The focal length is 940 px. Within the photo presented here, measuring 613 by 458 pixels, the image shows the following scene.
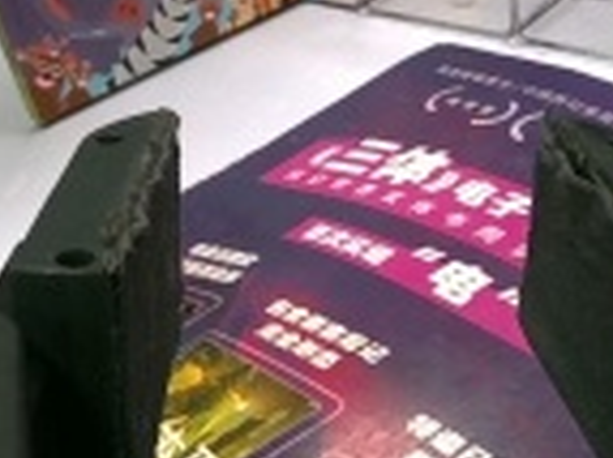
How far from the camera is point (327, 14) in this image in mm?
424

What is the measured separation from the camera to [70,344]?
76mm

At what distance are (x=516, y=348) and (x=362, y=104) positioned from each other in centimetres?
12.0

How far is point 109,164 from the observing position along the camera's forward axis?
93 mm

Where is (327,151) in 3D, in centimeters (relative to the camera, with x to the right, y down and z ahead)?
(0.6, -2.2, 25.8)

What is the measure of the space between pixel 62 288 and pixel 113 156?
0.024 m

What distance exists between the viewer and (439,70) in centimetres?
28.0

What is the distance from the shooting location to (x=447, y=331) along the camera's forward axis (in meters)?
0.185

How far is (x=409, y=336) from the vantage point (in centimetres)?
18.6

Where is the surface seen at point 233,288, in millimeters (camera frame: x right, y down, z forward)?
(-17, 13, 213)

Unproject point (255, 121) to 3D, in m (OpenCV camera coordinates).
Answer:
(-0.020, -0.042, 0.357)

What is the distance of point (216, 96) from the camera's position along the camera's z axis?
0.379 m

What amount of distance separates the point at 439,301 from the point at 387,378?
22 mm

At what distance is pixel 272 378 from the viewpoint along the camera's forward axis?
183mm

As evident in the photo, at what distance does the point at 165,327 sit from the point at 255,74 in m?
0.304

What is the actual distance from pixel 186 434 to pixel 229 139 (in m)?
0.189

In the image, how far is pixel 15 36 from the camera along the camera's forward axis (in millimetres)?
365

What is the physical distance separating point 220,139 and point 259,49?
7.4 centimetres
